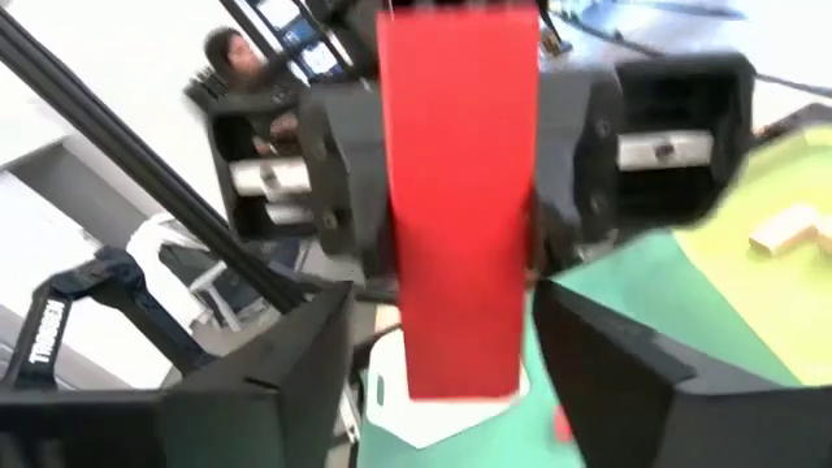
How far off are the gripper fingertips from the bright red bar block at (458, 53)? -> 59 millimetres.
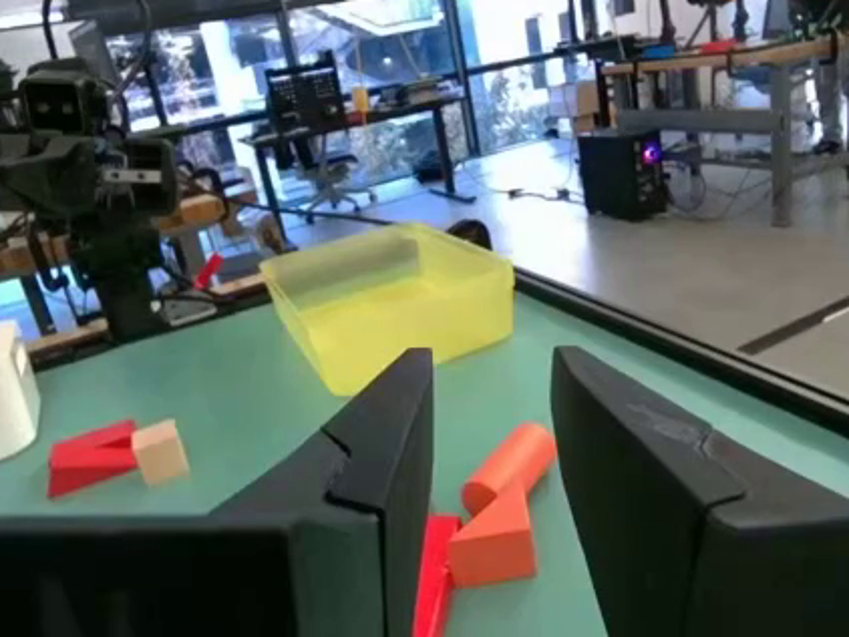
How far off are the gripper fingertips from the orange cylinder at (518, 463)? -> 274 millimetres.
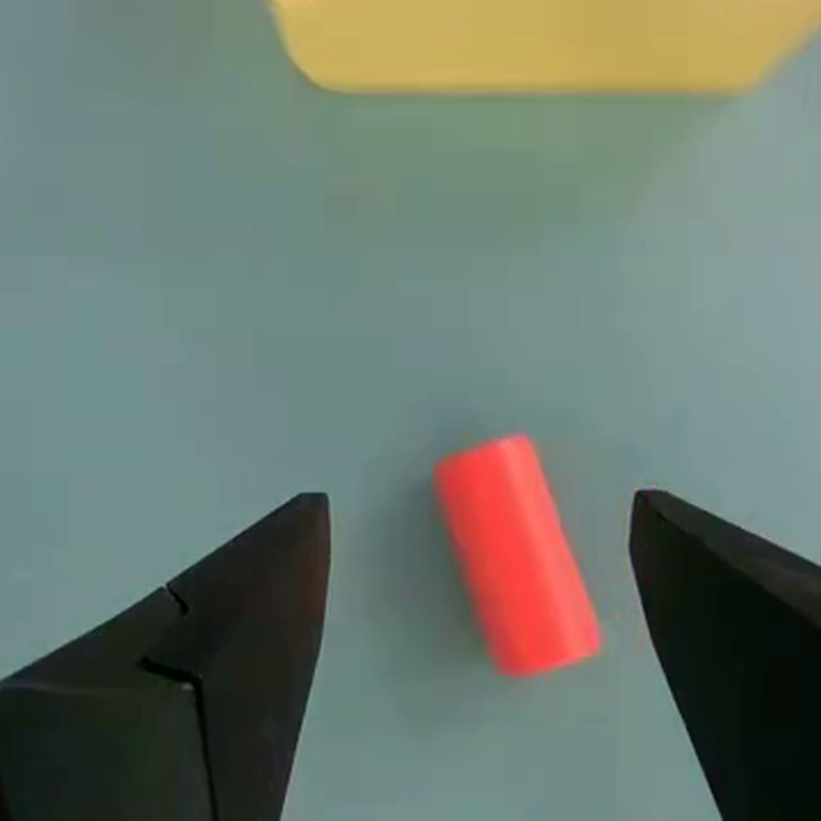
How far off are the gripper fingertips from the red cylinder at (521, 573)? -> 100 millimetres.
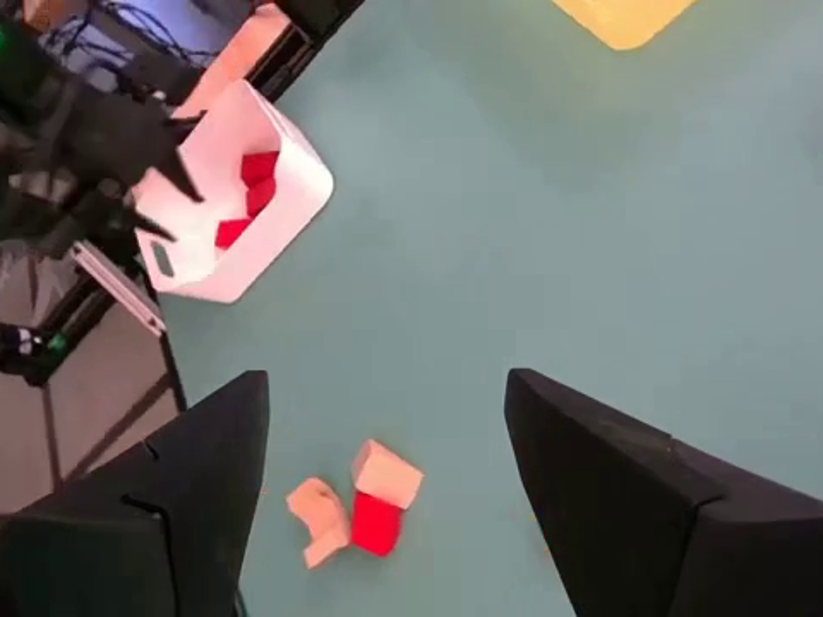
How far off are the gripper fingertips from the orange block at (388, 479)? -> 314 millimetres.
